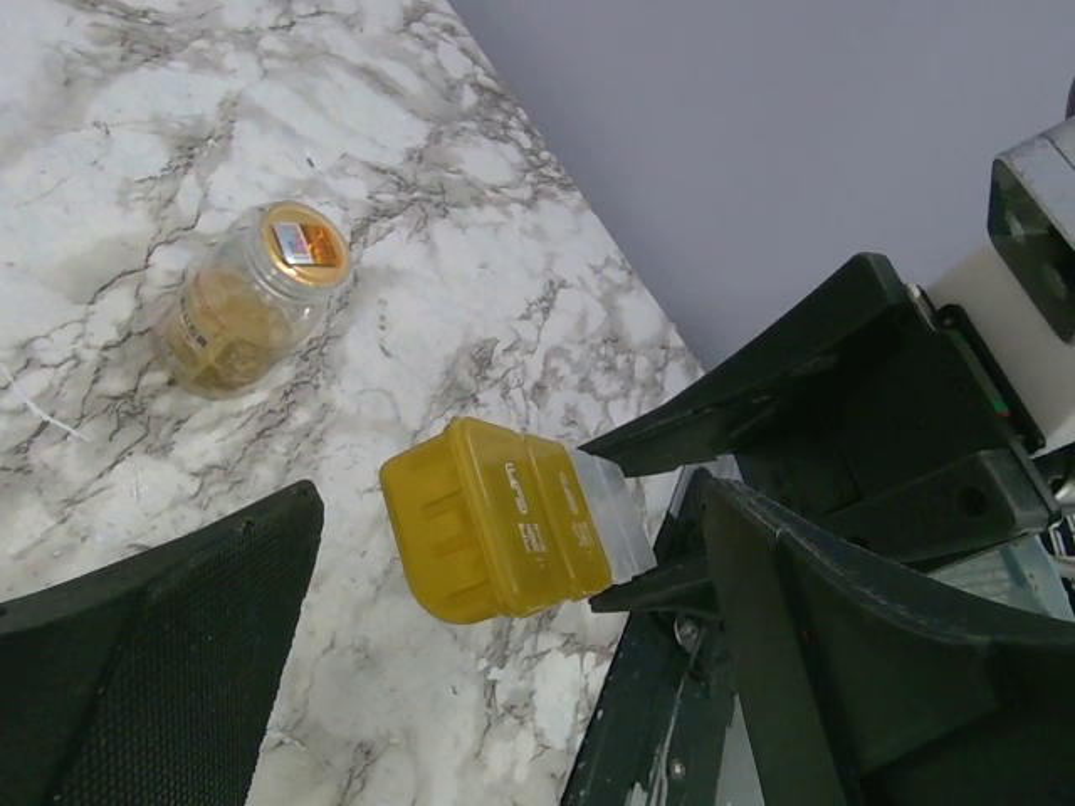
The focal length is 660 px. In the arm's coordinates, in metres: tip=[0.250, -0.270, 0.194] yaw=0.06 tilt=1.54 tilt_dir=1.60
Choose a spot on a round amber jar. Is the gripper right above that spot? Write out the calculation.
Round amber jar: pixel (252, 299)
Spot straight below the gripper: (511, 493)
Offset right in the picture ~ -0.041 m
Offset up in the picture ~ 0.114 m
Picture right, in the arm's axes = (cos(yaw), sin(yaw)) = (cos(0.06), sin(0.06)) = (0.998, 0.060)
Picture up, in the arm's axes = (-sin(yaw), cos(yaw)) = (-0.060, 0.998)
Move = offset right * picture right + offset up * picture up = -0.041 * (0.998, 0.060) + 0.114 * (-0.060, 0.998) = (-0.048, 0.111) m
Goal = tip + move = (0.250, -0.270) + (-0.048, 0.111) = (0.202, -0.159) m
Distance to move = sqrt((-0.048)**2 + 0.111**2) = 0.121 m
Lined up (within 0.02 m)? 0.121 >= 0.02, so no
